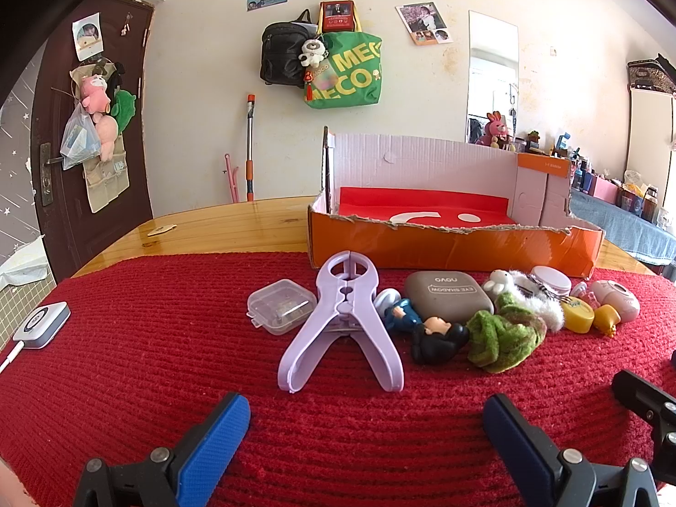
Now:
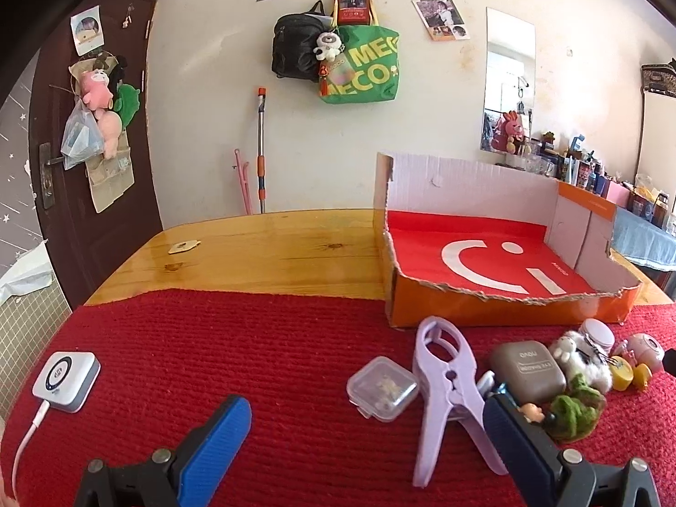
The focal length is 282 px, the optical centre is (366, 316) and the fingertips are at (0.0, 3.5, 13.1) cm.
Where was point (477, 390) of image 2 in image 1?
[373, 305]
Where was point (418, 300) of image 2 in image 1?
[332, 235]
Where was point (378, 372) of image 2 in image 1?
[277, 290]
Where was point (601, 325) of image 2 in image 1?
[555, 272]
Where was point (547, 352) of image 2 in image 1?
[473, 281]
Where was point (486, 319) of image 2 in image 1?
[408, 257]
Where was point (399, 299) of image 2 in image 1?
[315, 236]
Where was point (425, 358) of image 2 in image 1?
[324, 278]
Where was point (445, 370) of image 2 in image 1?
[342, 286]
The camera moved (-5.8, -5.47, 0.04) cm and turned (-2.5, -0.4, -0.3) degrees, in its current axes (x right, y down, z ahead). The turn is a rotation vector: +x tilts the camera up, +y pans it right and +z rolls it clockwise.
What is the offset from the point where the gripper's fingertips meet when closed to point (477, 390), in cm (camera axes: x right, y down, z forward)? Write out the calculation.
Match in image 1: (373, 305)
Lens distortion: too large to triangulate
Depth by eye ≈ 14.9 cm
Right of the camera ≈ 6.4 cm
Down from the camera ≈ 4.3 cm
From the fingertips = (right, down, depth) - fingertips = (6.4, 4.3, 14.9) - (0.0, 3.5, 13.1) = (6.4, 0.8, 1.8) cm
Between the fingers? no
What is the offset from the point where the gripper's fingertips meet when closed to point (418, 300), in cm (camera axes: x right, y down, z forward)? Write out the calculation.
Match in image 1: (332, 235)
Lens distortion: small
Without the rotation = (332, 235) rotated by (2.5, 0.4, 0.3) degrees = (334, 221)
Shift in x = 334 - 418 = -84 px
Pixels from centre = 334 - 366 = -32 px
Depth = (focal length * move right - pixels from centre * move ahead) / shift = (282 * (-5.8) - (-32) * 0.04) / (-84) = (-1635.6 - (-1.28)) / (-84) = -1634.32 / (-84) = 19.5 cm
Right of the camera = (x - centre x) * depth / focal length = (418 - 366) * 19.5 / 282 = 3.6 cm
Down from the camera = (y - centre y) * depth / focal length = (300 - 316) * 19.5 / 282 = -1.1 cm
From the fingertips = (right, down, depth) - fingertips = (3.6, -1.1, 19.5) - (0.0, 3.5, 13.1) = (3.6, -4.6, 6.4) cm
Between the fingers? no
